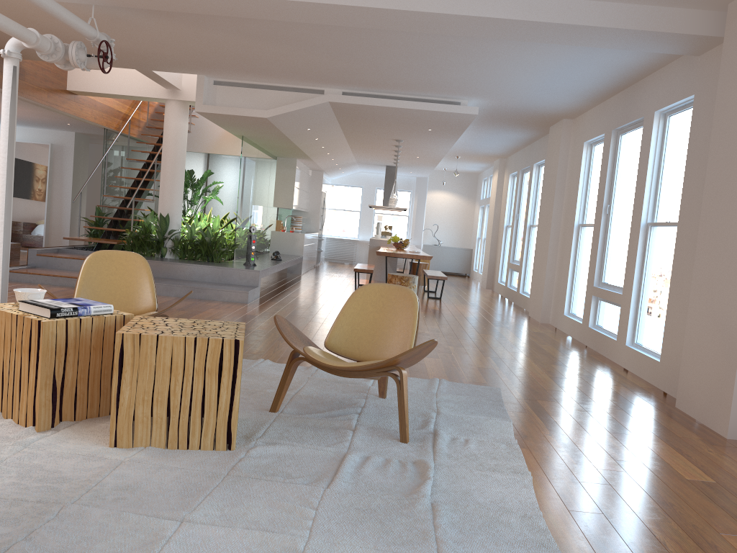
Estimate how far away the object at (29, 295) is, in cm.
324.6
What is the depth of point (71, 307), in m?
3.135
